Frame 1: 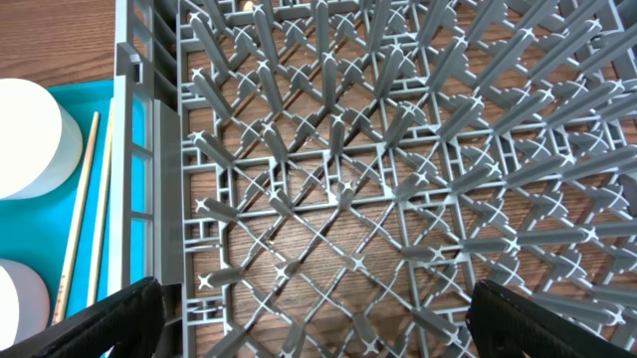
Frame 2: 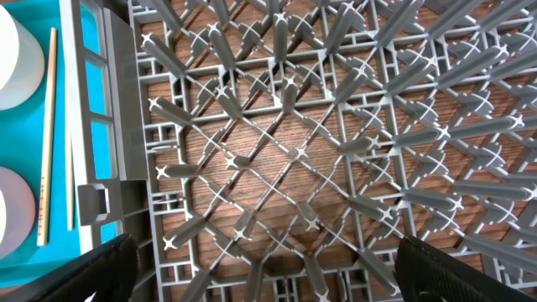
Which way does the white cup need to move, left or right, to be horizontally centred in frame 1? Right.
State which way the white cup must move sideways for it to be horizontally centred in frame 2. Right.
